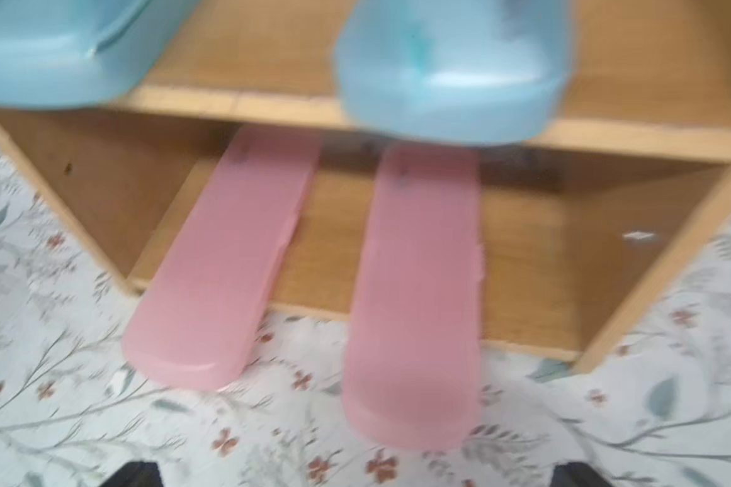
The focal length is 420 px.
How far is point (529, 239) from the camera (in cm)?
30.8
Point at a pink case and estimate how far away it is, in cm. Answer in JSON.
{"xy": [190, 332], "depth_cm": 26.2}
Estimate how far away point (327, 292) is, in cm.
29.6
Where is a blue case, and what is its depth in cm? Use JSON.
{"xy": [454, 46], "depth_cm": 13.2}
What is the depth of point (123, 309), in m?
0.320
